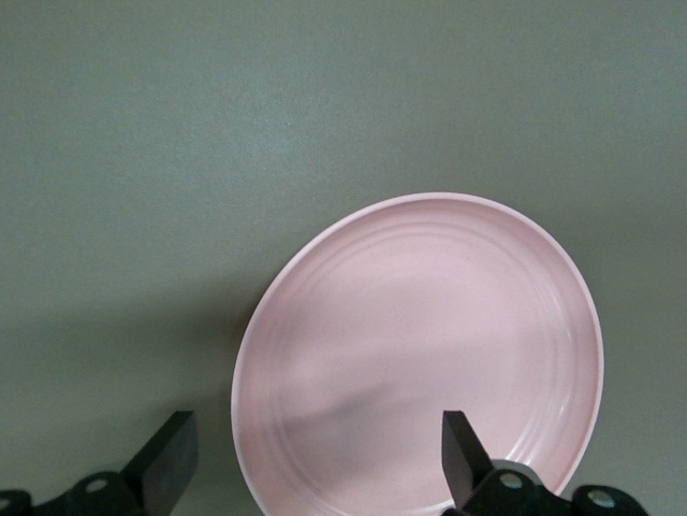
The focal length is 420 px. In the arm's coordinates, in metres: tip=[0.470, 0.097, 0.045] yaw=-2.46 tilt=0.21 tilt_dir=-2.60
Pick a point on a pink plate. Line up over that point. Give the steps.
Pink plate: at (433, 303)
Spot straight below the gripper: (306, 375)
Offset right in the image ≈ 0.069 m
Offset up in the image ≈ 0.031 m
Image right, in the arm's axes = (cos(yaw), sin(yaw)) = (cos(-2.46), sin(-2.46)) = (-0.777, -0.630)
Image up, in the arm's axes = (-sin(yaw), cos(yaw)) = (0.630, -0.777)
Move = offset right × image right + offset up × image up = 0.069 × (-0.777, -0.630) + 0.031 × (0.630, -0.777) = (-0.034, -0.068) m
New position = tip + move = (0.470, 0.097) + (-0.034, -0.068) = (0.436, 0.029) m
Distance to move = √((-0.034)² + (-0.068)²) = 0.076 m
Already lined up (within 0.02 m)? 0.076 ≥ 0.02, so no
